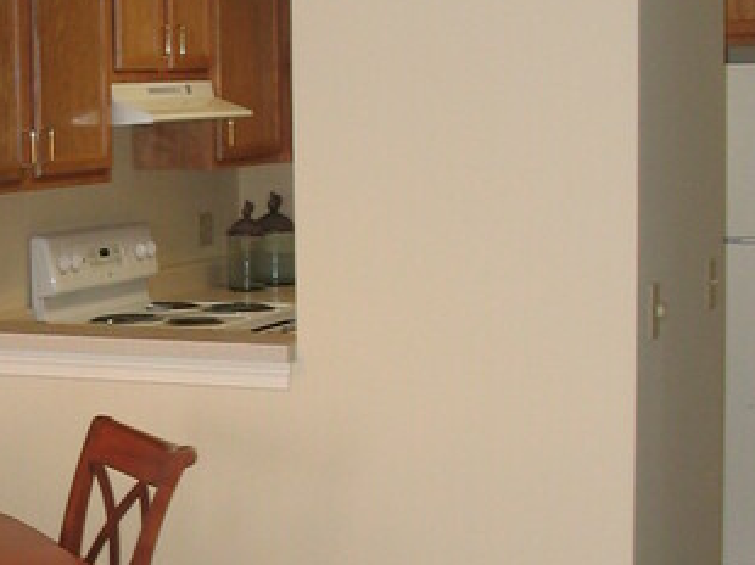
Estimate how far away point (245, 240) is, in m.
7.707
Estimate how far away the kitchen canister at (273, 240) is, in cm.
774.8
